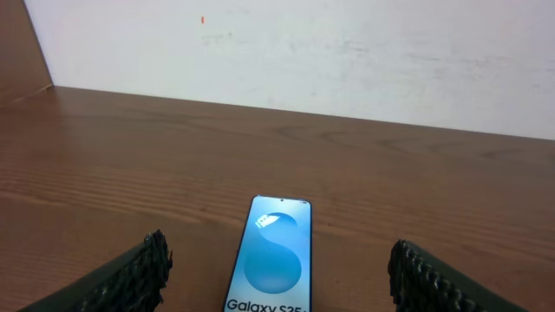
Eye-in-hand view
need distance point (163, 86) to point (350, 199)
Give it in centimeters. Just the number.

46

Give the depth of point (350, 199) relative to the camera. Give it in centimeters. Just the number.

38

In this image, which is closer: point (163, 86) or point (281, 132)?

point (281, 132)

Estimate depth: point (439, 208). Give it in centimeters. Just the number.

38

